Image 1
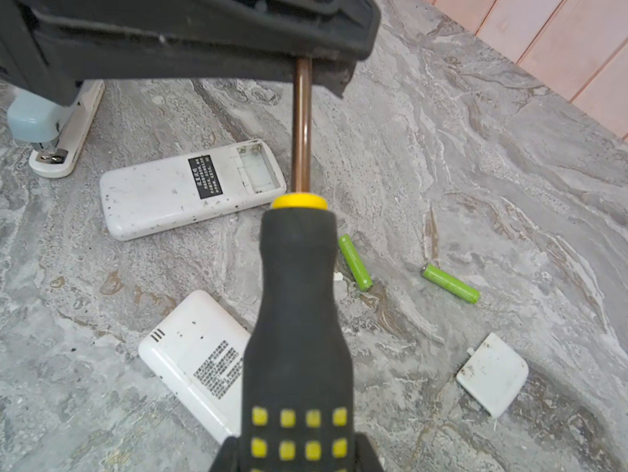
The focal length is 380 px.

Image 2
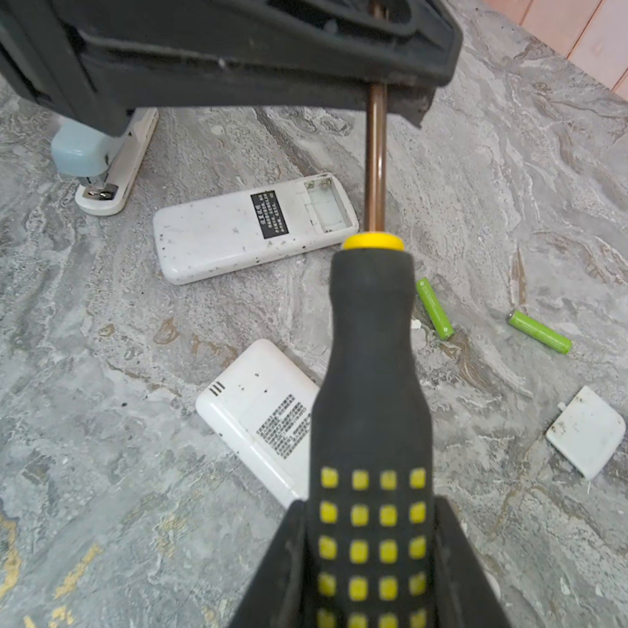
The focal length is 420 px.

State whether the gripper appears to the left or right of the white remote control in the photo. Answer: Right
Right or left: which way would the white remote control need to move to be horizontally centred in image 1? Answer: Right
